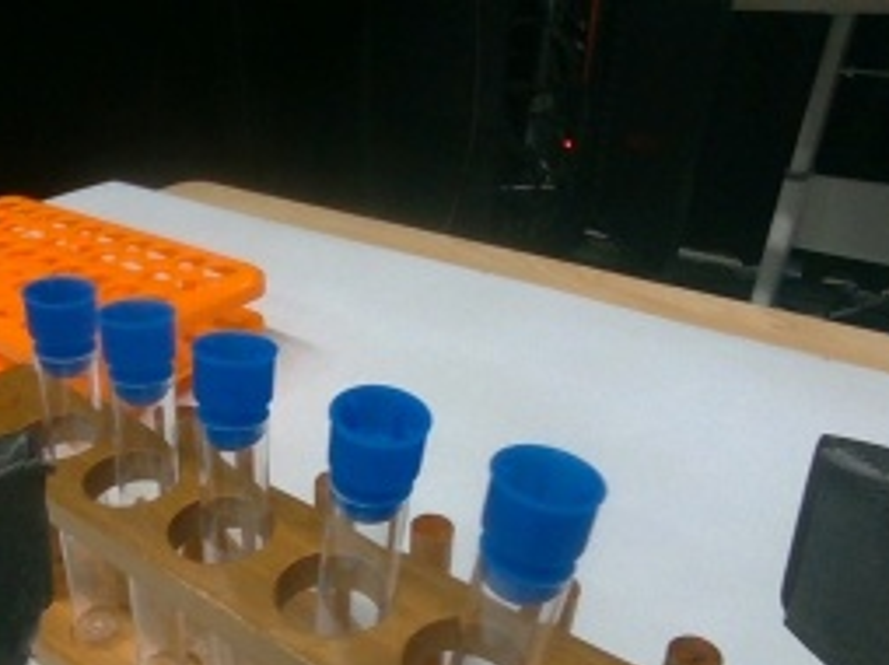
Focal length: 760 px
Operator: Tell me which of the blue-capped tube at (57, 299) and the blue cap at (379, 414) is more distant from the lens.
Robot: Looking at the blue-capped tube at (57, 299) and the blue cap at (379, 414), the one further back is the blue-capped tube.
